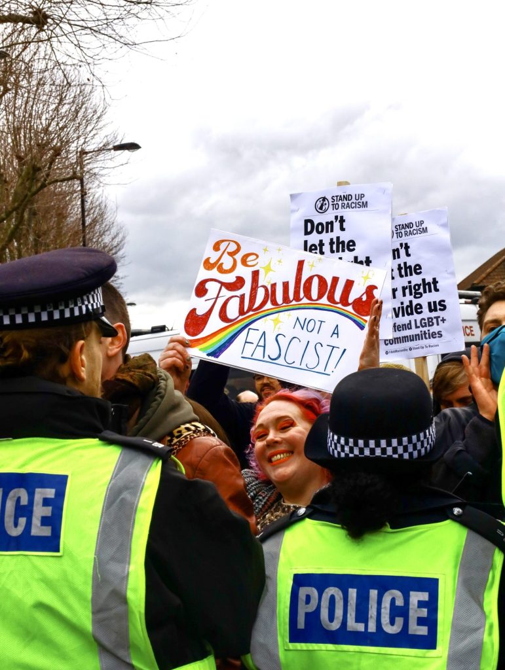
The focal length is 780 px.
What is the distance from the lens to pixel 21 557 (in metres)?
1.72

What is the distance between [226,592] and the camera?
1785 mm

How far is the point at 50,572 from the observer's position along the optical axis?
5.54 feet

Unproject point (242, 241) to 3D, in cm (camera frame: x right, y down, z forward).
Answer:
(-5, -47, 395)

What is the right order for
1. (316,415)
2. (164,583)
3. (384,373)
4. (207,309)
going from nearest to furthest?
1. (164,583)
2. (384,373)
3. (316,415)
4. (207,309)

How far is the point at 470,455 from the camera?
254cm

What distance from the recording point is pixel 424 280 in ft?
14.8

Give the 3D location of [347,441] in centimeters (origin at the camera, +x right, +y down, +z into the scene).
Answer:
(24, 28, 201)

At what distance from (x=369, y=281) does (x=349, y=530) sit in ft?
6.35

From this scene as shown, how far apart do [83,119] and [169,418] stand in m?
13.4

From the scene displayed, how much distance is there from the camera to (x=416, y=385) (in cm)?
206

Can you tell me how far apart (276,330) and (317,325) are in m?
0.20

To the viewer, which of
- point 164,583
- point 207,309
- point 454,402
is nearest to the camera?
point 164,583

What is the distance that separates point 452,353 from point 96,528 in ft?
13.7

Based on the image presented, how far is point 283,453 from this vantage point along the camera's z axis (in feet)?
10.0

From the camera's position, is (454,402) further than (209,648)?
Yes

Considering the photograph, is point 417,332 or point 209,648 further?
point 417,332

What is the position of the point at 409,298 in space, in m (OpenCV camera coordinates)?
(0.91, -0.21, 4.52)

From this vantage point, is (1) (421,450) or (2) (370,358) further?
(2) (370,358)

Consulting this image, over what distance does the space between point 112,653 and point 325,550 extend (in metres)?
0.59

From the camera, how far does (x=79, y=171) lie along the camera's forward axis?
1543 centimetres

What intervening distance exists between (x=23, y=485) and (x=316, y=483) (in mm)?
1507

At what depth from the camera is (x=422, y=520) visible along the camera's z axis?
1.94m
